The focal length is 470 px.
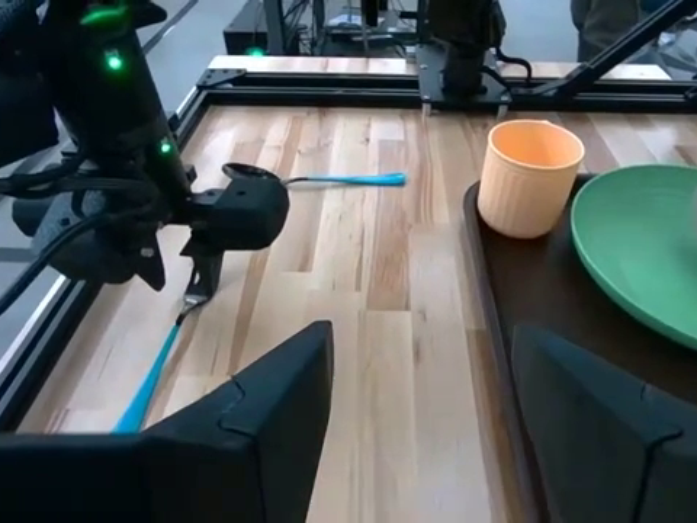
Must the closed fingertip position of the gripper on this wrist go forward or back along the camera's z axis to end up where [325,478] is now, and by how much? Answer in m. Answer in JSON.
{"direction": "forward", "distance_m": 0.193}

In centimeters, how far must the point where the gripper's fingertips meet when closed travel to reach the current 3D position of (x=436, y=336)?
28.0

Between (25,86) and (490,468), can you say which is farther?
(490,468)

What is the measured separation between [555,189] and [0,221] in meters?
2.27

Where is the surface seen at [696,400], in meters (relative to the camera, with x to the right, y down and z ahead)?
(0.254, 0.101, 0.319)

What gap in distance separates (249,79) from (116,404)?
0.53 meters

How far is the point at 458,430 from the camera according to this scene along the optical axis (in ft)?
1.05

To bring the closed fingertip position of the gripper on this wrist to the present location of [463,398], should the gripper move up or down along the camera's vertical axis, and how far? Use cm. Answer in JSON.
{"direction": "down", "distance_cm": 8.0}

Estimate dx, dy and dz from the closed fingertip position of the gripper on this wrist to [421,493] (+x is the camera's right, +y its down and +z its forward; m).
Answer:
(0.027, 0.126, 0.182)

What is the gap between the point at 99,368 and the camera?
14.62 inches

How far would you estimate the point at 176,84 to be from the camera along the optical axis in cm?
294.5

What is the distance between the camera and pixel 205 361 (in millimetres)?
373

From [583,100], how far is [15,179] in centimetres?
67.2

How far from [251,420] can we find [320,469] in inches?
10.53

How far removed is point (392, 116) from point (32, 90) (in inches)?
18.93

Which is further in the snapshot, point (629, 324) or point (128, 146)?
point (629, 324)

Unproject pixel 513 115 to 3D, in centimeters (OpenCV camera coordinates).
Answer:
(23.5, -20.8, 65.3)

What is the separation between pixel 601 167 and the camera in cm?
55.2

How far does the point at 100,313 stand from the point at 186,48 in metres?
3.46

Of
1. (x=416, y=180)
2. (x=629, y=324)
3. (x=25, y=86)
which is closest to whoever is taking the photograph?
(x=25, y=86)

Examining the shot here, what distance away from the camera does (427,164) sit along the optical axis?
56.6 cm

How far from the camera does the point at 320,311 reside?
405 mm

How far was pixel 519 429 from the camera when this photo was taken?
1.028ft

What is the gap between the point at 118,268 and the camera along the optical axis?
0.29m

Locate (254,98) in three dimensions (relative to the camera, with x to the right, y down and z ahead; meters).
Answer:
(-0.133, -0.236, 0.693)

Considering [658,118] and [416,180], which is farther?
[658,118]

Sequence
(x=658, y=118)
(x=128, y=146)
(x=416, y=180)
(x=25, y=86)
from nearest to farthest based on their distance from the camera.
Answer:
(x=25, y=86)
(x=128, y=146)
(x=416, y=180)
(x=658, y=118)
